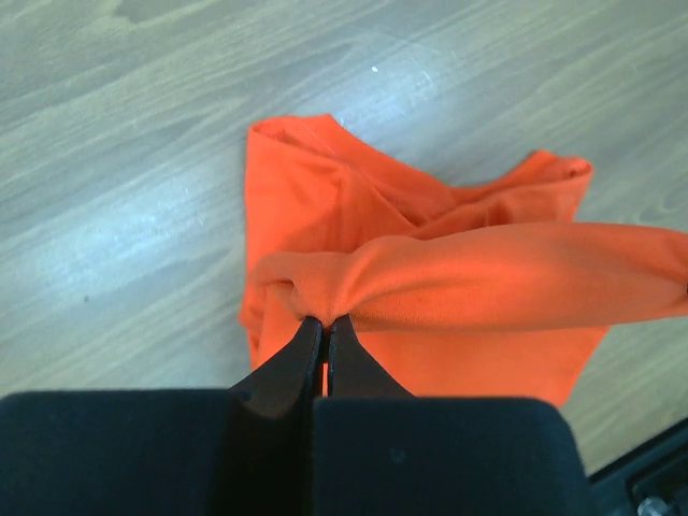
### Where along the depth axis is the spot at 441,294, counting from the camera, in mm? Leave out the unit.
156

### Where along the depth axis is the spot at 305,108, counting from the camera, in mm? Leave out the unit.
269

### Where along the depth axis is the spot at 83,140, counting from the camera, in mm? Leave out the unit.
249

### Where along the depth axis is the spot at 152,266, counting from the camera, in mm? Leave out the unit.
269

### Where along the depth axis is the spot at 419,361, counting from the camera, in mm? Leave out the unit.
284

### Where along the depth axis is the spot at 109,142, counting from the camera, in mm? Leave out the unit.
252

